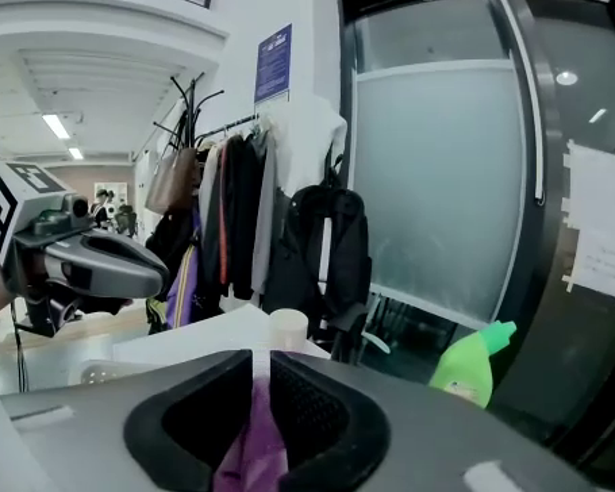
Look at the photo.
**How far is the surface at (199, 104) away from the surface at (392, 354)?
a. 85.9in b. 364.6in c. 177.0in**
a

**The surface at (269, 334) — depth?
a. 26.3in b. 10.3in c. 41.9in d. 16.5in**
d

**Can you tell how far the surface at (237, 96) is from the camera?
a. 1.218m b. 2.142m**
a

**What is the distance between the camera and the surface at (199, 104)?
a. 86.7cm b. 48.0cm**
a

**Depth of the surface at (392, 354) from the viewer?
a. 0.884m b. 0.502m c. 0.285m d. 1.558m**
d

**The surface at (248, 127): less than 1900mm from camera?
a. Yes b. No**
a

